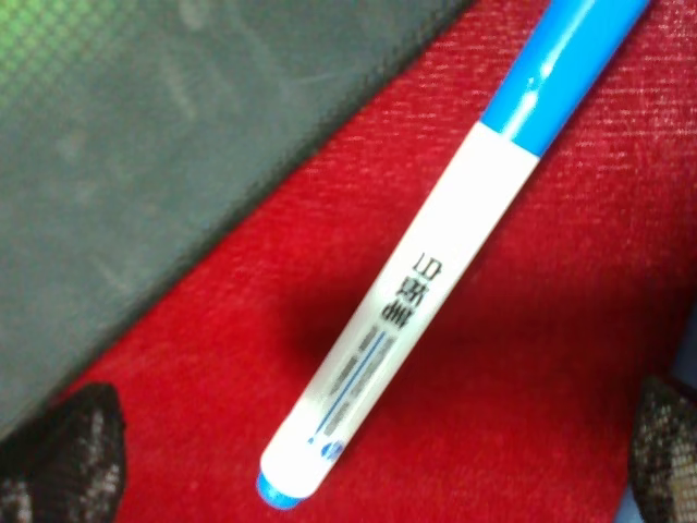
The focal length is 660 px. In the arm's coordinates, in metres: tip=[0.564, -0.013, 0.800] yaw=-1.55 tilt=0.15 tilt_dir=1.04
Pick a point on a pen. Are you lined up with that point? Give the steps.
Pen: at (579, 33)
Where the gripper would land: (374, 350)
Offset right in the picture ≈ 0.037 m
Offset up in the picture ≈ 0.068 m
Picture right, in the arm's axes = (cos(yaw), sin(yaw)) = (cos(-1.55), sin(-1.55)) = (0.021, -1.000)
Picture up, in the arm's axes = (-sin(yaw), cos(yaw)) = (1.000, 0.021)
Move = offset right · picture right + offset up · picture up = 0.037 · (0.021, -1.000) + 0.068 · (1.000, 0.021) = (0.069, -0.036) m
Target = tip + move = (0.564, -0.013) + (0.069, -0.036) = (0.633, -0.049) m
Length of the move = √(0.069² + (-0.036)²) = 0.078 m
Lined up (within 0.02 m)? 0.078 ≥ 0.02, so no
